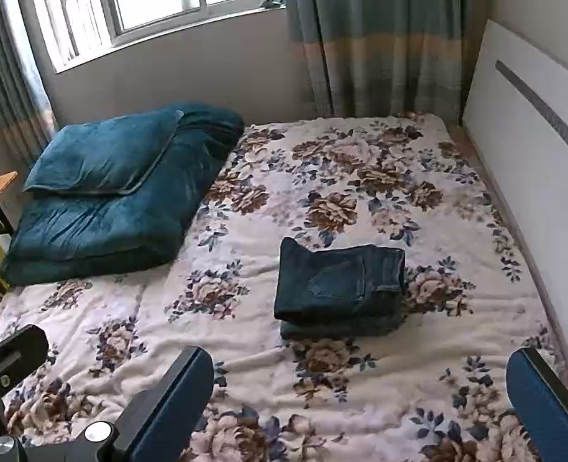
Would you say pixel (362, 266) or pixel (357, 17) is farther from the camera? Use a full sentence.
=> Ranking pixel (362, 266) and pixel (357, 17) by depth, the farther comes out as pixel (357, 17).
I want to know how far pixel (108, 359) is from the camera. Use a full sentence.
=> The distance between the camera and pixel (108, 359) comes out to 879 mm.
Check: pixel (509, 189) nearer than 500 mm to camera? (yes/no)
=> No
